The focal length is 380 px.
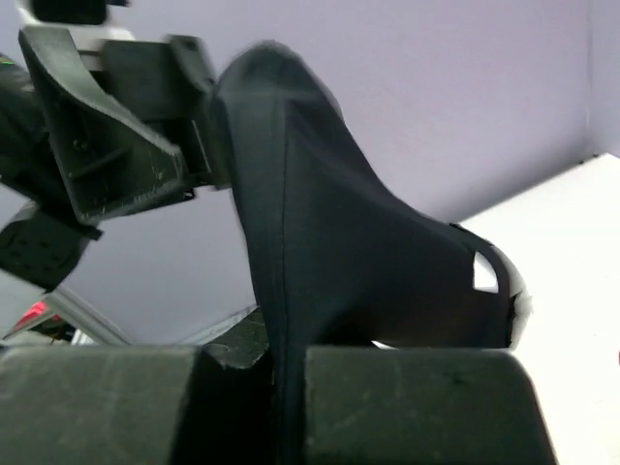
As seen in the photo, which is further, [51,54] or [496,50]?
[496,50]

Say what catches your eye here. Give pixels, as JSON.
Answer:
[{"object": "fabric", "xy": [329, 242]}]

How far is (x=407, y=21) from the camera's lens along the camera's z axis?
56.2 centimetres

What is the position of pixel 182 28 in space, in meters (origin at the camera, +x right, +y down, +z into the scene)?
(-0.182, -0.273, 0.510)

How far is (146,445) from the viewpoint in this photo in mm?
29

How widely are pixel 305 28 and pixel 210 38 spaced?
0.13 m

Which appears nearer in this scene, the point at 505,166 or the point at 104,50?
the point at 104,50

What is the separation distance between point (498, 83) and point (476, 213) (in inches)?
9.41

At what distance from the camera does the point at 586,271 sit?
0.55m

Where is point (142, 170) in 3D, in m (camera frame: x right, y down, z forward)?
(-0.077, -0.026, 0.167)

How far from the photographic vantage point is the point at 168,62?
0.23m

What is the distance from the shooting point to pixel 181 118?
0.23 metres

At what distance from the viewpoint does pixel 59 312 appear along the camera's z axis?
2.254 feet

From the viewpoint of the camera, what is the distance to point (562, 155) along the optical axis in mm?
747

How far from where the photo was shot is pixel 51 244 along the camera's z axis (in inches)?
11.40

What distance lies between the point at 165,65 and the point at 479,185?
0.66m

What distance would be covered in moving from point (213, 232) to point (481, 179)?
0.52 metres

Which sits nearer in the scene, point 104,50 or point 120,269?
point 104,50
